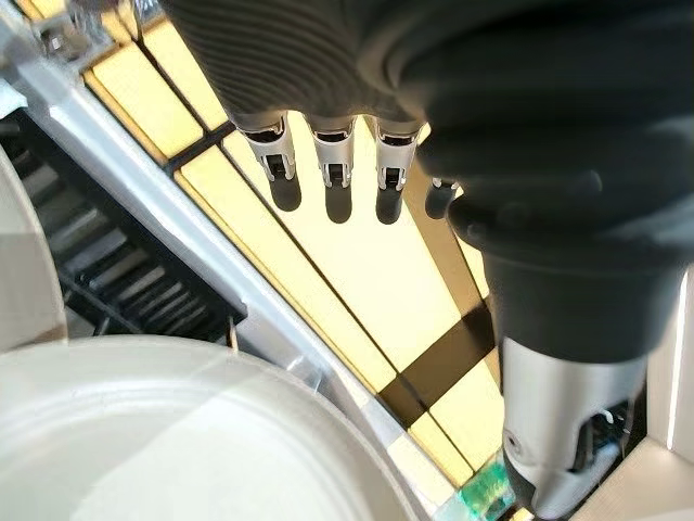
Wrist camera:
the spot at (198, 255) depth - 286 millimetres.
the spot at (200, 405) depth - 161 millimetres.
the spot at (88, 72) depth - 259 millimetres.
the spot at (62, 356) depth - 132 millimetres.
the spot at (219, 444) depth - 160 millimetres.
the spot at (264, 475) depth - 162 millimetres.
